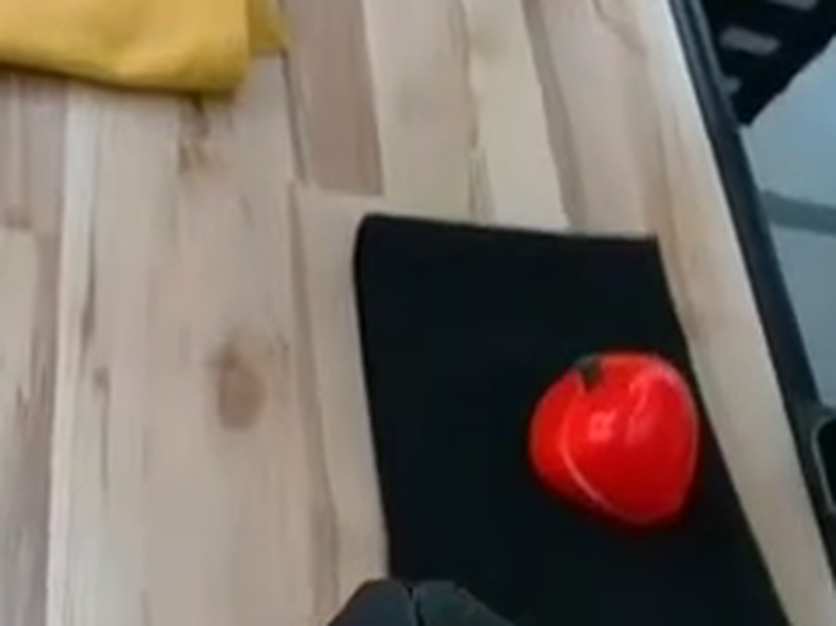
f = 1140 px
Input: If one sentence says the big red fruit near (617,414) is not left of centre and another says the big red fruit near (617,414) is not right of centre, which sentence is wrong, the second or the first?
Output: the second
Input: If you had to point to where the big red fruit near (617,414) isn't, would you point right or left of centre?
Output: left
